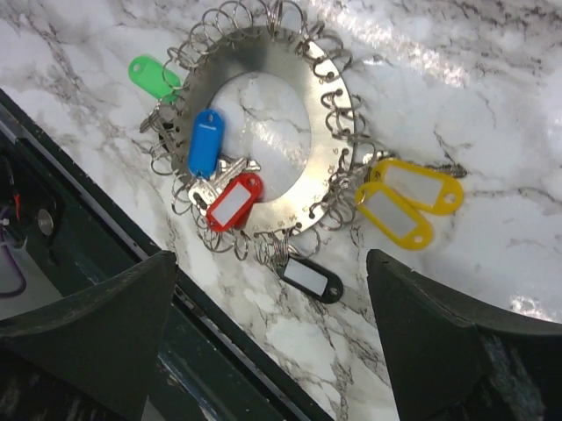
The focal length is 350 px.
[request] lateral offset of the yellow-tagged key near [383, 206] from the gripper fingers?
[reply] right 6.1 centimeters
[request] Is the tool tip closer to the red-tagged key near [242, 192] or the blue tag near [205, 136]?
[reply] the red-tagged key
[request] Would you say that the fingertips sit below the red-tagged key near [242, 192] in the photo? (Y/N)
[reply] Y
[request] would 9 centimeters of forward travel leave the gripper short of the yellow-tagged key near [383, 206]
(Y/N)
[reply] N
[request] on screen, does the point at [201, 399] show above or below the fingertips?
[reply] below
